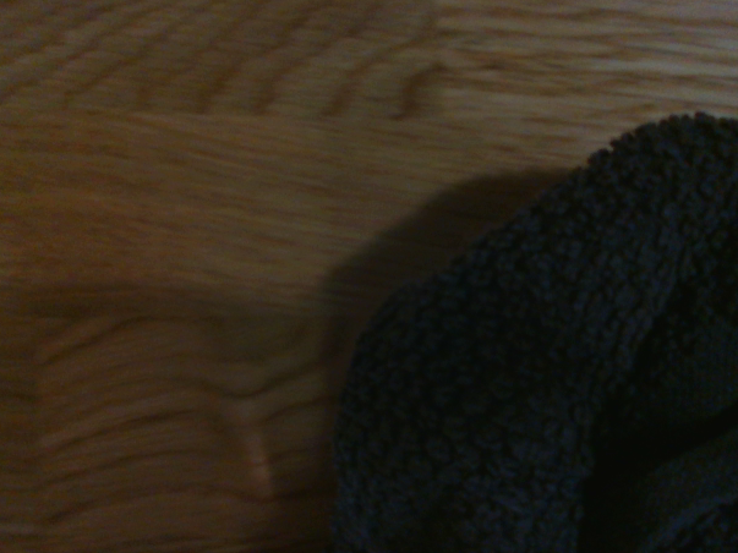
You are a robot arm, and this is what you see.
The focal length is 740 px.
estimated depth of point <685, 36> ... 7.3 inches
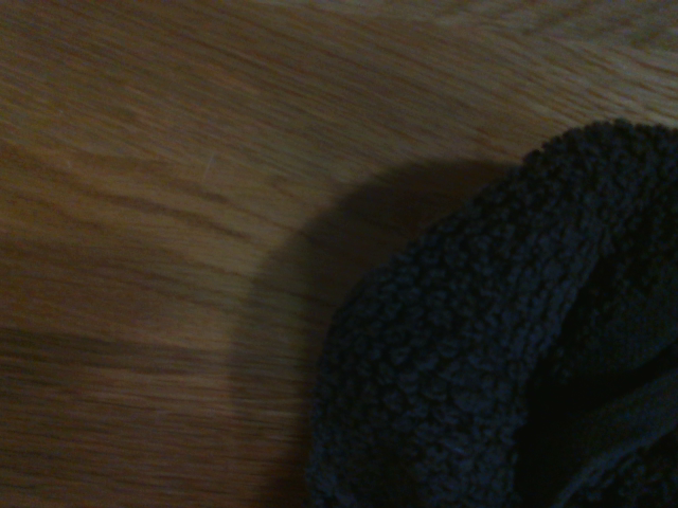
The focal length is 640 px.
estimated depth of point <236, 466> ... 6.4 inches
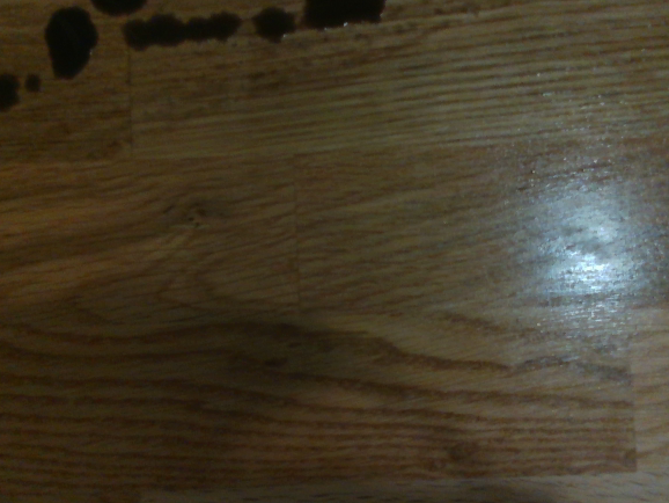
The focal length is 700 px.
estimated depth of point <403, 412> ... 8.2 inches
